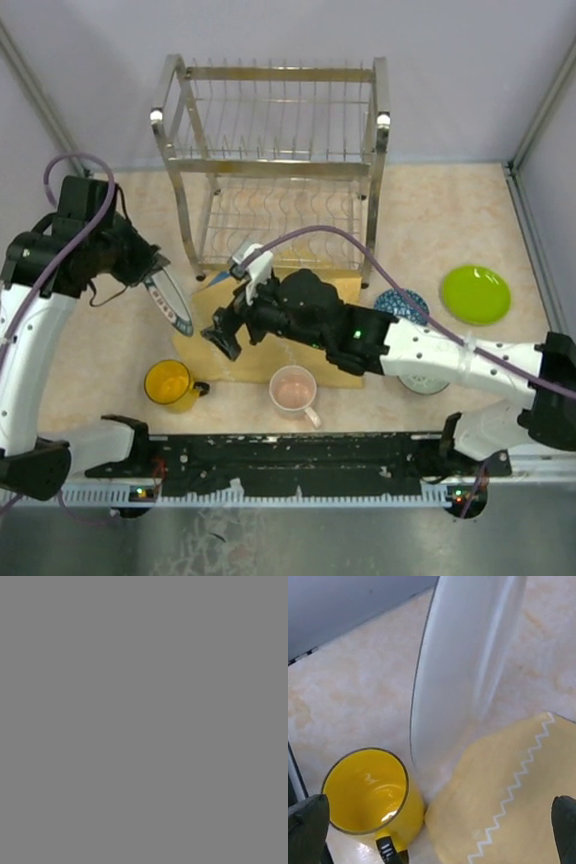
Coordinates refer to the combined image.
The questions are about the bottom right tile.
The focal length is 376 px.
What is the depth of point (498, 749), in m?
0.427
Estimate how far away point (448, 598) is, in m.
0.167
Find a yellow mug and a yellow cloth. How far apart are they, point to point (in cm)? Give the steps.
Yellow mug: pixel (368, 791), depth ≈ 41.2 cm
Yellow cloth: pixel (548, 771), depth ≈ 40.5 cm
Gap across the image ≈ 19.6 cm
Depth gap = 41.2 − 40.5 = 0.7 cm
Total distance = √(gap across the image² + depth gap²) = √(19.6² + 0.7²) = 19.6 cm
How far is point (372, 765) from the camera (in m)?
0.388
